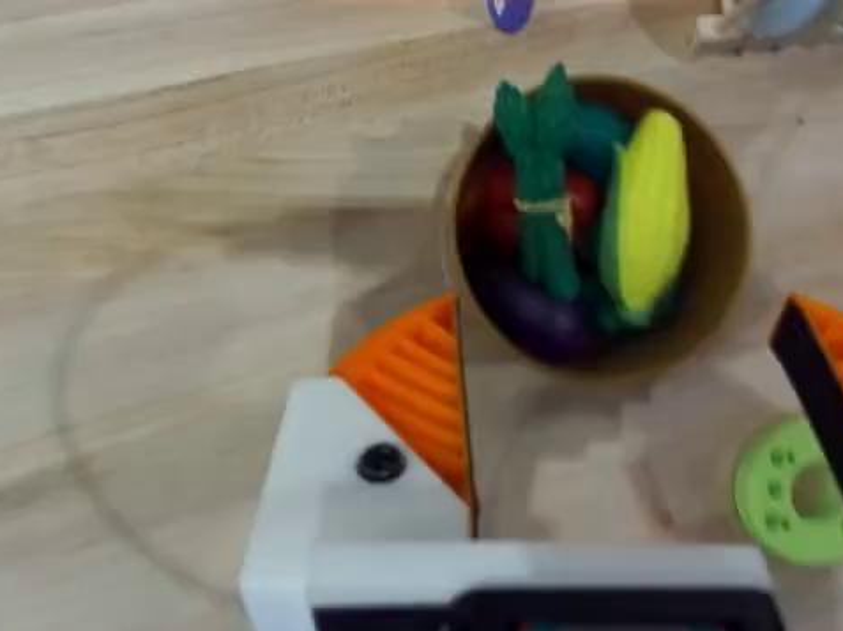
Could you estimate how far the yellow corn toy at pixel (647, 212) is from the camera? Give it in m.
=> 0.278 meters
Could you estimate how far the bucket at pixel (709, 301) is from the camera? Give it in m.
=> 0.314 meters
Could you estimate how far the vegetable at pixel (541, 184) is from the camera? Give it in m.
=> 0.306 meters
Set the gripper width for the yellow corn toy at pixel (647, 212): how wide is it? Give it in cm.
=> 4.1 centimeters
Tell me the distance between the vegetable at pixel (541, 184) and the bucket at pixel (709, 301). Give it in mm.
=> 100 millimeters
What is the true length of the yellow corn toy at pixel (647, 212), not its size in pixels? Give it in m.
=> 0.104 meters
